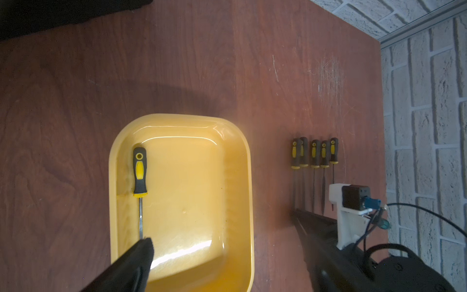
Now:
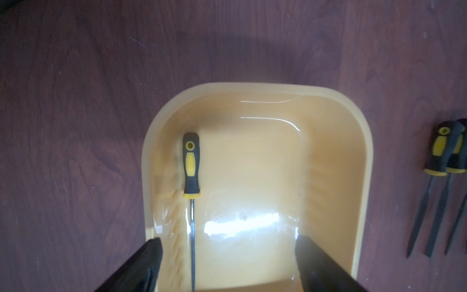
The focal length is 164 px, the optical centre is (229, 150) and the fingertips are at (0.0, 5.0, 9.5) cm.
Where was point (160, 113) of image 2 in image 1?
[120, 133]
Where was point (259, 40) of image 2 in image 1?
[187, 89]
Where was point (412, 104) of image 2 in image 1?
[278, 129]
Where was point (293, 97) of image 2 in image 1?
[209, 124]
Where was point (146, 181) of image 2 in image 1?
[111, 183]
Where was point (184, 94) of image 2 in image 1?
[136, 121]
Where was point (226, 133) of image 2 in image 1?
[166, 147]
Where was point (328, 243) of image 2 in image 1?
[241, 218]
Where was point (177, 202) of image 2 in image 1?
[128, 202]
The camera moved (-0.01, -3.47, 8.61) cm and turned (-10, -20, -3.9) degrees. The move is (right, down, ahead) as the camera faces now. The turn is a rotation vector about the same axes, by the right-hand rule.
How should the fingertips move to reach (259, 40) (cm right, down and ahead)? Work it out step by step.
Match in image 1: (187, 89)
Lens distortion: small
Corrected for the turn = (187, 89) rotated by (10, 20, 3.9) degrees = (250, 55)
Disparity in y = 55 - 40 = 15 px
Pixels from centre = 55 - 150 = -95 px
Depth = (focal length × move down - pixels from centre × move ahead) / disparity = (164 × (-3.47) - (-95) × 8.61) / 15 = (-569.08 - (-817.95)) / 15 = 248.87 / 15 = 16.6 cm
Right of the camera ≈ 3.0 cm
Down from the camera ≈ -10.5 cm
Offset = (right, down, depth) - fingertips = (3.0, -10.5, 16.6) - (0.0, 5.0, 9.5) = (3.0, -15.5, 7.1) cm
Between the fingers? no
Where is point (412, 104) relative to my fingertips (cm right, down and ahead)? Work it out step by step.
Match in image 1: (278, 129)
Lens distortion: small
Corrected for the turn = (278, 129) rotated by (10, 20, 3.9) degrees = (358, 98)
Disparity in x = 358 - 412 = -54 px
Pixels from centre = 358 - 229 = 129 px
Depth = (focal length × move right - pixels from centre × move ahead) / disparity = (164 × (-0.01) - 129 × 8.61) / (-54) = (-1.64 - 1110.69) / (-54) = -1112.33 / (-54) = 20.6 cm
Right of the camera ≈ 23.1 cm
Down from the camera ≈ -5.5 cm
Offset = (right, down, depth) - fingertips = (23.1, -5.5, 20.6) - (0.0, 5.0, 9.5) = (23.1, -10.5, 11.1) cm
Between the fingers? no
